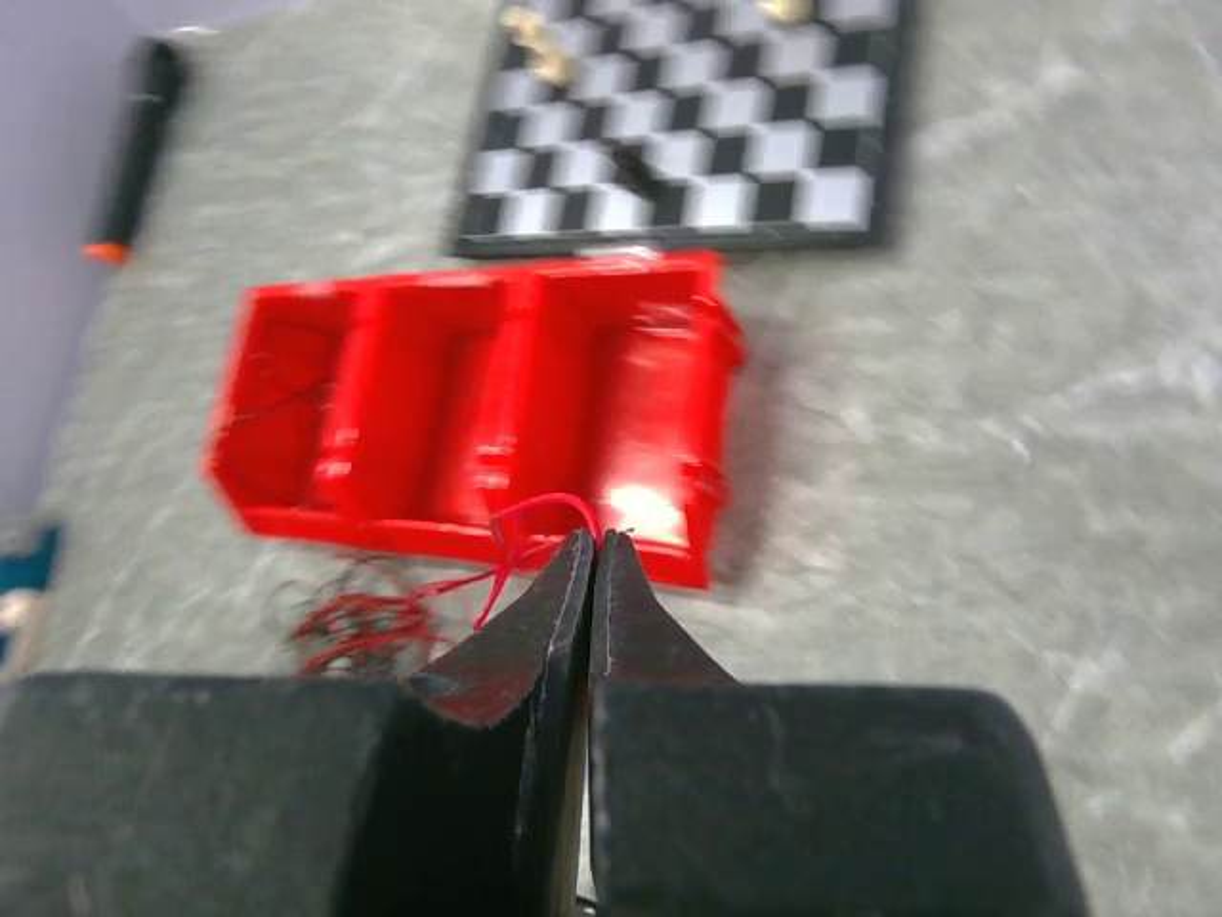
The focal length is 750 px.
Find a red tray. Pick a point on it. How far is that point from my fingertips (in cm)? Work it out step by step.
Where the fingertips would meet: at (599, 549), depth ≈ 14.9 cm
Red tray: at (461, 425), depth ≈ 54.3 cm
Ahead = object depth - fingertip depth = 54.3 - 14.9 = 39.4 cm
Right of the fingertips ≈ -11.4 cm
Down from the fingertips ≈ -4.1 cm
Straight-line distance = √(ahead² + right² + down²) = √(39.4² + (-11.4)² + (-4.1)²) = 41.2 cm
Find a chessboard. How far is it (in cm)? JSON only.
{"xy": [757, 119], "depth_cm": 48.9}
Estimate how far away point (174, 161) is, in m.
0.78
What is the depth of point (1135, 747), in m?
0.35
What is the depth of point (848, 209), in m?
0.45
